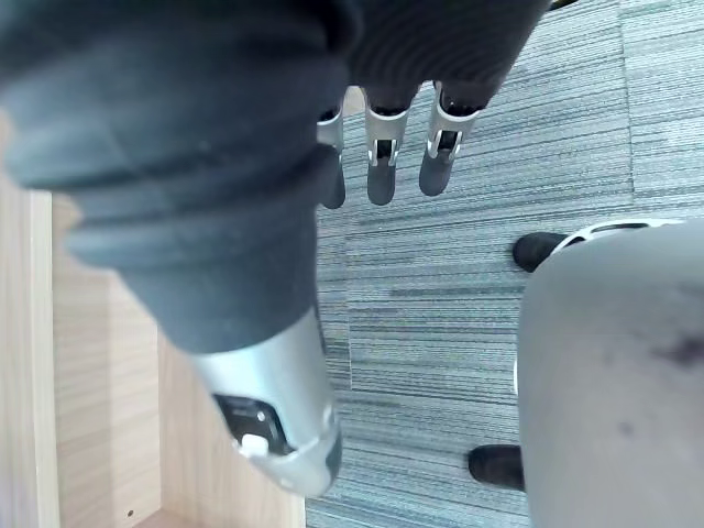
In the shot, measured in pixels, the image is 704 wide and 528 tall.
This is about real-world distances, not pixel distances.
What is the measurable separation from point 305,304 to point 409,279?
0.58 meters

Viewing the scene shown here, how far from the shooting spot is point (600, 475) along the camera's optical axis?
0.10 metres

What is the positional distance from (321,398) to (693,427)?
3.03 inches

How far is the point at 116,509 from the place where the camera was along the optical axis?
68.1 centimetres

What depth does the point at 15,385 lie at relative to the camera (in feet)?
1.06

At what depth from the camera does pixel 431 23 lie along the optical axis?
0.181 feet

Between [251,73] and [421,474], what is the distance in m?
0.71

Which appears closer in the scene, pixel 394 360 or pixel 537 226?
pixel 537 226

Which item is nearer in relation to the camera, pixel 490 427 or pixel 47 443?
pixel 47 443

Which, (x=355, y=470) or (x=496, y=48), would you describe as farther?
(x=355, y=470)

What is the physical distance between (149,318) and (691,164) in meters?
1.03

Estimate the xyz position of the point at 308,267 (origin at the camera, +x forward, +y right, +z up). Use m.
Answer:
(0.062, -0.006, 0.002)

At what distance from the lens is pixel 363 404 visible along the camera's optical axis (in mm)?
667

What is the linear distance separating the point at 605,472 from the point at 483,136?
1.932ft

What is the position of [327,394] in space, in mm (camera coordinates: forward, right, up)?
(74, -3, -26)

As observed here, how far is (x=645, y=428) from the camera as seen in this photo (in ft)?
0.24

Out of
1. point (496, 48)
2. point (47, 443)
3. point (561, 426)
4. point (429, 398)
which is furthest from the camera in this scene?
point (429, 398)

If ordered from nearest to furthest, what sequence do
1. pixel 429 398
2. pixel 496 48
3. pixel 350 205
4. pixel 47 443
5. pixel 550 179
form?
pixel 496 48 < pixel 47 443 < pixel 550 179 < pixel 429 398 < pixel 350 205

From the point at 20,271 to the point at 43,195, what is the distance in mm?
77

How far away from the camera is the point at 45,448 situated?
12.48 inches

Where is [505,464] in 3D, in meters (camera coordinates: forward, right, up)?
(0.539, 0.266, -0.305)

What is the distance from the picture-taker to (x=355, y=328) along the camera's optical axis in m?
0.68

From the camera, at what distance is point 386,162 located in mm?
169
